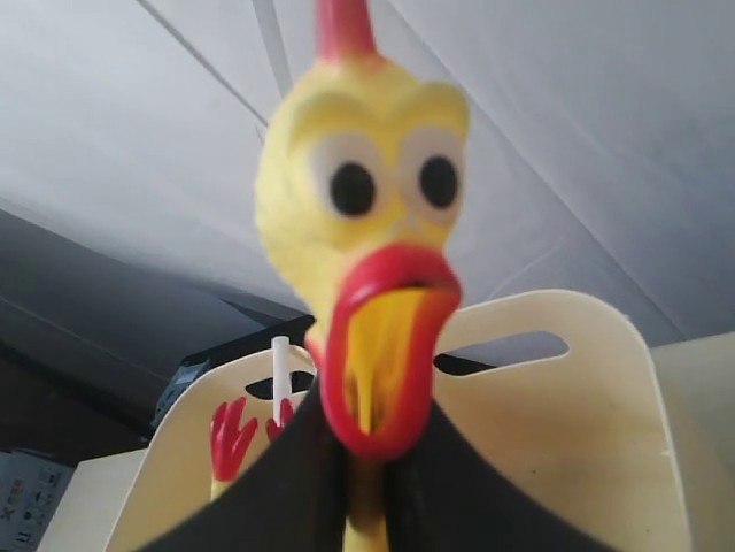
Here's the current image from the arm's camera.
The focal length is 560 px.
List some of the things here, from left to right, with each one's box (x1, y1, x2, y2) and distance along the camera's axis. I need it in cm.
- beige plastic bin: [107, 290, 735, 552], 33.8 cm
- white stick: [271, 336, 292, 425], 34.7 cm

